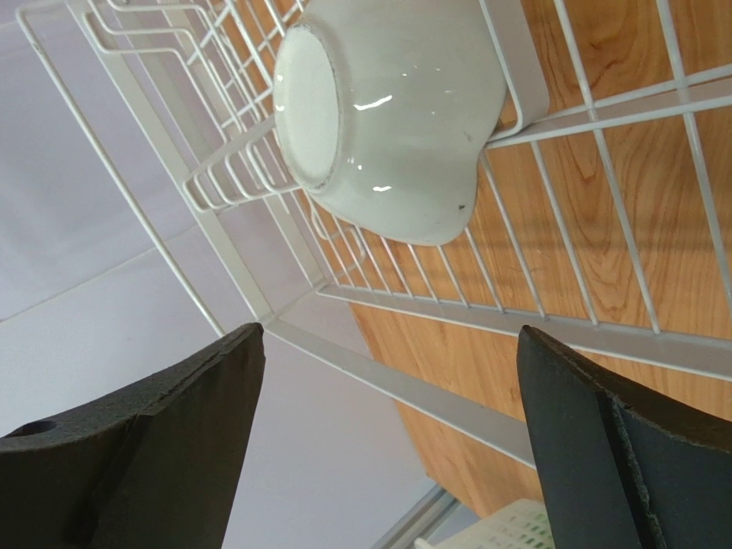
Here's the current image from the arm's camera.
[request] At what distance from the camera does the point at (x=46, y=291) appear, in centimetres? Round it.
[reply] 40 cm
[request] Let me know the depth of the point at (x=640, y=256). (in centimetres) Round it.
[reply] 21 cm
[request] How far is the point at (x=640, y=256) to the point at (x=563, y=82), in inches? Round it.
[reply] 3 in
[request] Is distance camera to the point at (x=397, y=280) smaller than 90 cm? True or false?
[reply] true
